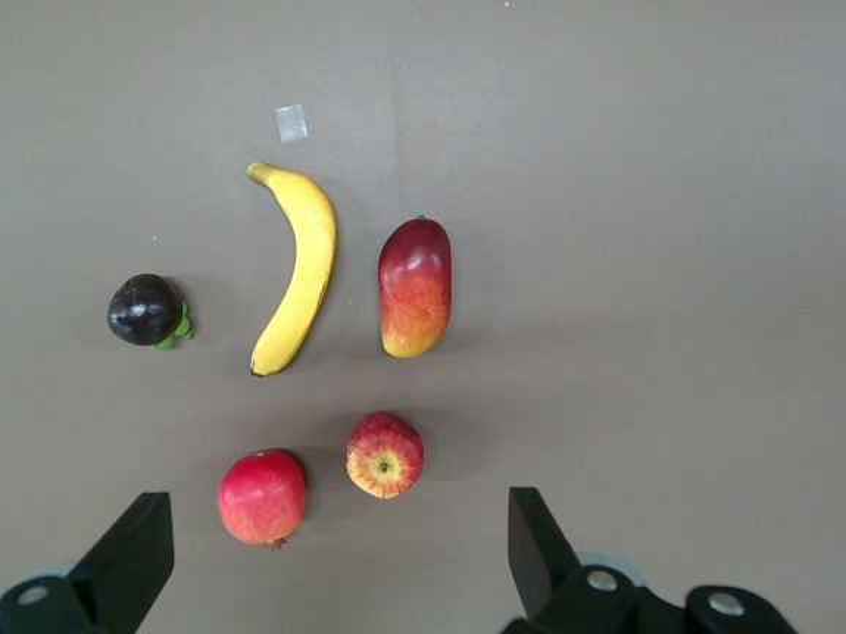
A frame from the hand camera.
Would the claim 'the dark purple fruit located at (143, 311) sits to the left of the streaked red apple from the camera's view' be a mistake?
no
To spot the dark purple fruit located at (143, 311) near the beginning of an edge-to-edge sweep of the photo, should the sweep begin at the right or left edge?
left
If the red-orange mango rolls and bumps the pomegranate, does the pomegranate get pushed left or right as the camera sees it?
left
